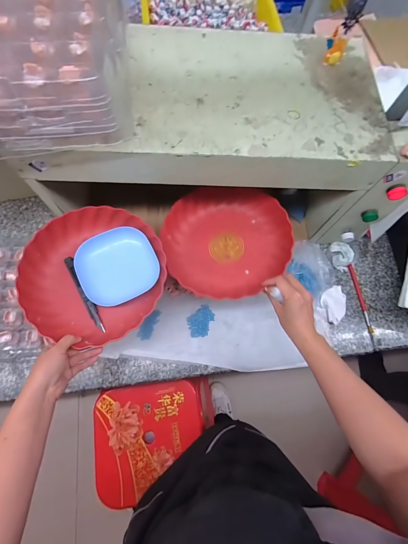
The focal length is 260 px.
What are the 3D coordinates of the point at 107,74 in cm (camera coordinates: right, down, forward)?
(-11.2, -23.1, 30.5)

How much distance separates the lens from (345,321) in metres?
0.604

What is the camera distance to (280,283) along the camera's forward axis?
421mm

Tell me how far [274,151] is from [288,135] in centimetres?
3.9

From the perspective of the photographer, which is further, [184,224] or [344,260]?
[344,260]

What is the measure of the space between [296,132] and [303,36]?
24.2 centimetres

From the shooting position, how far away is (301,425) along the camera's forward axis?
1.289 m

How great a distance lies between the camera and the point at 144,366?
21.56 inches

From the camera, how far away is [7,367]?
20.97 inches

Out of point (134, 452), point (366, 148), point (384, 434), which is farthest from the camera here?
point (134, 452)

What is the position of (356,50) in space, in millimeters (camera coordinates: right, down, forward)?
(278, -403, 476)

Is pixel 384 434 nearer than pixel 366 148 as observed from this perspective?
Yes

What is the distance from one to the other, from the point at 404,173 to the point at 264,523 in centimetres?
49.2

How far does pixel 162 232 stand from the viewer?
1.689ft

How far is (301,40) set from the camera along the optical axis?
480mm

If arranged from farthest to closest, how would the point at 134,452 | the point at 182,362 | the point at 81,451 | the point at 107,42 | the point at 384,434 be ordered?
1. the point at 81,451
2. the point at 134,452
3. the point at 182,362
4. the point at 384,434
5. the point at 107,42

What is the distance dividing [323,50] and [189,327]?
1.930ft

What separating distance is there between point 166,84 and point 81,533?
1.573 meters

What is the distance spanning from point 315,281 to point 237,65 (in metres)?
0.424

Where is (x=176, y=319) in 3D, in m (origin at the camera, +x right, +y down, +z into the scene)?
(-0.062, 0.106, 0.579)

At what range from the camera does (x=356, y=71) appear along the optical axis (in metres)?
0.452

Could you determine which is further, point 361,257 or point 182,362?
point 361,257

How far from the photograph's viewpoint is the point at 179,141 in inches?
15.14
